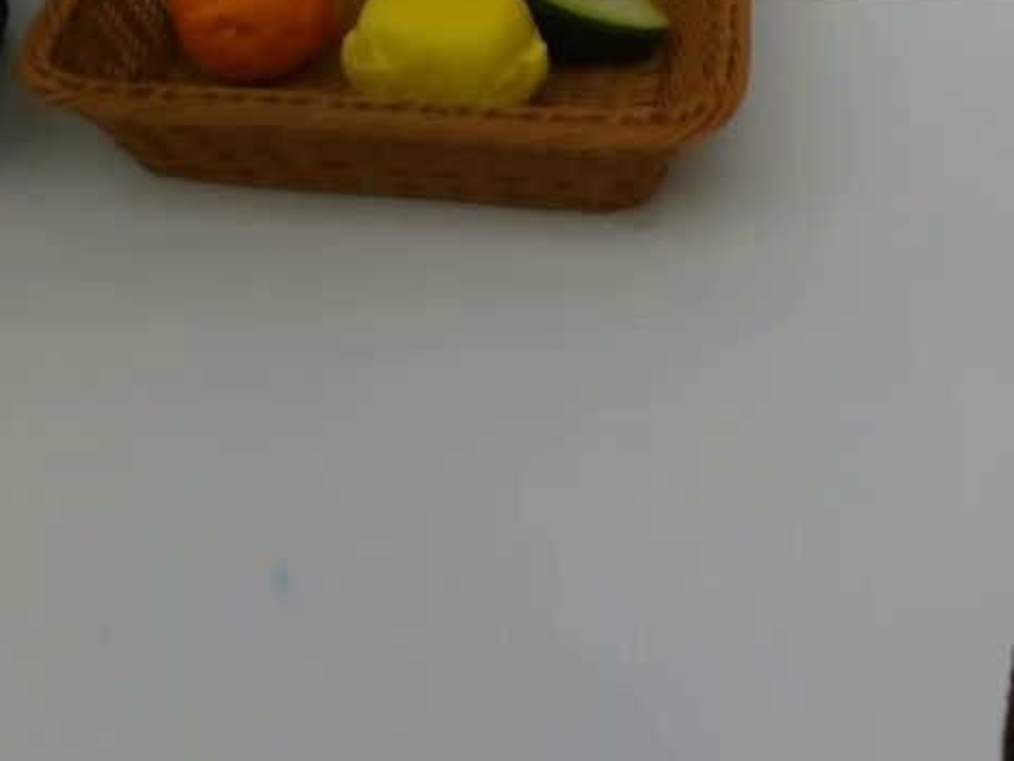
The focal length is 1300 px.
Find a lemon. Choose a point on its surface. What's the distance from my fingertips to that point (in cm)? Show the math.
Where the fingertips would meet: pixel (509, 676), depth ≈ 12.0 cm
Lemon: pixel (439, 35), depth ≈ 53.1 cm
Forward = object depth - fingertip depth = 53.1 - 12.0 = 41.1 cm
Right of the fingertips ≈ -1.2 cm
Down from the fingertips ≈ -15.5 cm
Distance = sqrt(forward^2 + right^2 + down^2) = sqrt(41.1^2 + (-1.2)^2 + (-15.5)^2) = 43.9 cm
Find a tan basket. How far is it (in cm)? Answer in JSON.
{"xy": [597, 139], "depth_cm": 48.7}
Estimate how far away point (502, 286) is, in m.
0.53
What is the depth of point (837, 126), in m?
0.59
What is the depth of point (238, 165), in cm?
55.3
